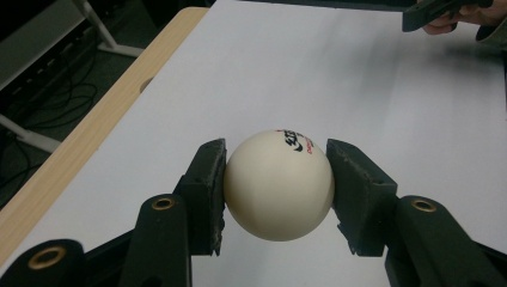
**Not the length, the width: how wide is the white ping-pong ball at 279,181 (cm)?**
3.2 centimetres

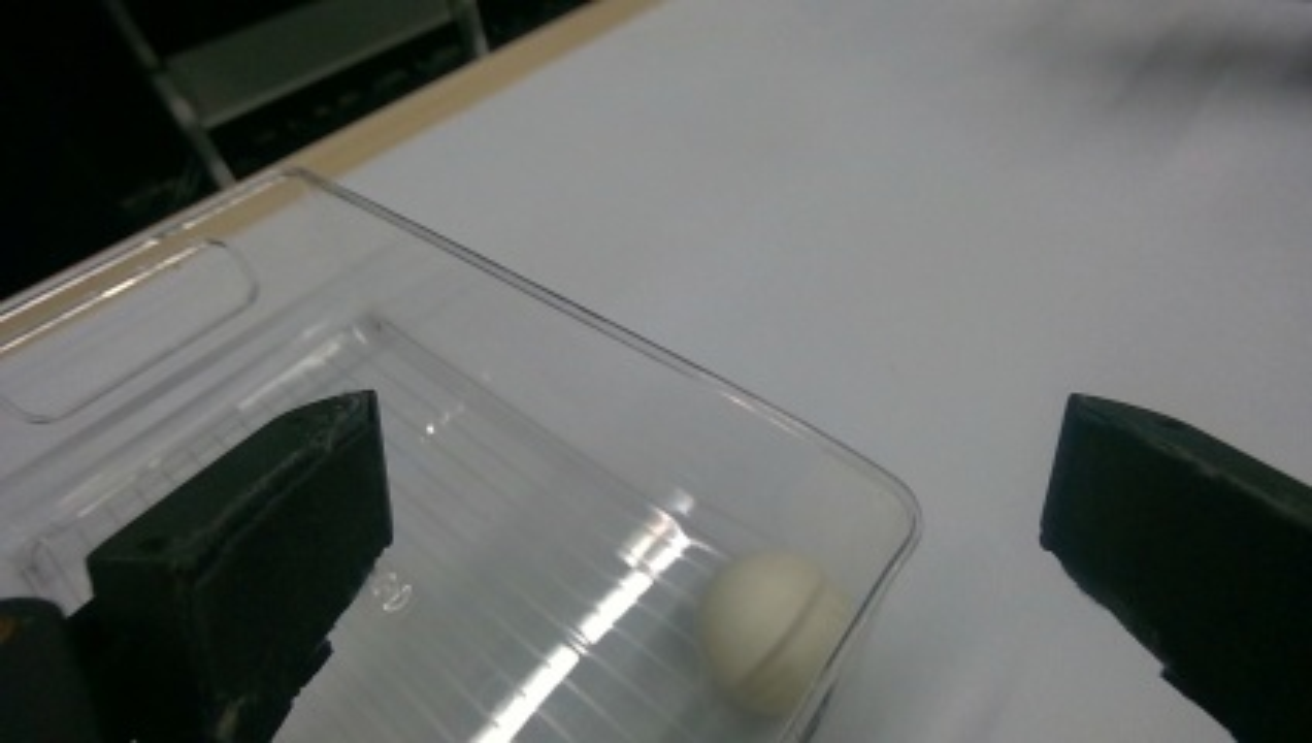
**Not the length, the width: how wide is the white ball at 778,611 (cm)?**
3.2 centimetres

